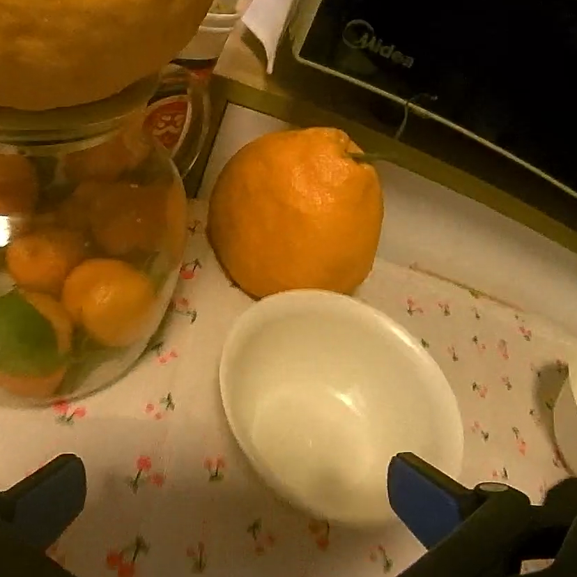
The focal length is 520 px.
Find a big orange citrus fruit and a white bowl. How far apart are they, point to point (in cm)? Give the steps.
Big orange citrus fruit: at (296, 212), depth ≈ 24.1 cm
White bowl: at (327, 389), depth ≈ 25.4 cm
Gap across the image ≈ 8.7 cm
Depth gap = 25.4 - 24.1 = 1.3 cm
Straight-line distance = √(gap across the image² + depth gap²) = √(8.7² + 1.3²) = 8.8 cm
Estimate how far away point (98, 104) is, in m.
0.135
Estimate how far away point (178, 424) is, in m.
0.223
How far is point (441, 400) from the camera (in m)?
0.229
